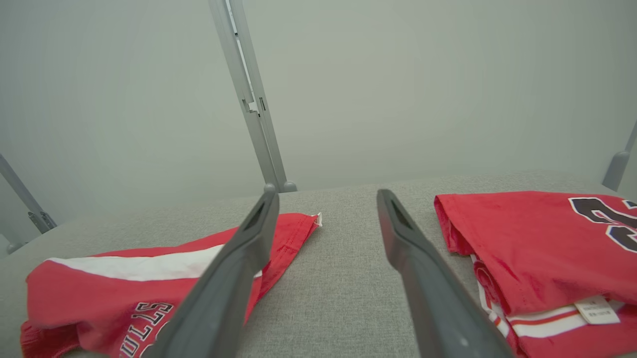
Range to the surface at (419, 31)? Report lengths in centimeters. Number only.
56
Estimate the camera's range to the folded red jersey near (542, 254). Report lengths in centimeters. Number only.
21
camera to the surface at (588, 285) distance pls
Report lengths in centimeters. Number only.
17
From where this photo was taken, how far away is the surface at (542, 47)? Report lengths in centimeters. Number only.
55
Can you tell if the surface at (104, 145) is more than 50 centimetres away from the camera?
yes
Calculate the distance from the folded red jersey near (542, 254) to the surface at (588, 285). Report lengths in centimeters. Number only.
4
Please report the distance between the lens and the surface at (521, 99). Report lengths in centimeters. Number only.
60
